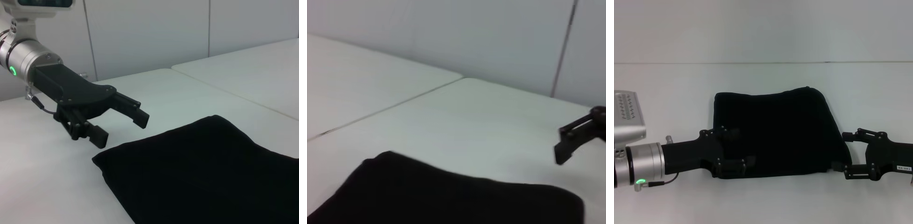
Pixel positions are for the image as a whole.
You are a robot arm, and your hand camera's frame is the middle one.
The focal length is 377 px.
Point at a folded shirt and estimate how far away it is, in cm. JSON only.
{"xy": [443, 209], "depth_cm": 37.2}
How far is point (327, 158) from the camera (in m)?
0.44
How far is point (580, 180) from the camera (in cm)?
47.2
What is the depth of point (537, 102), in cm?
77.0
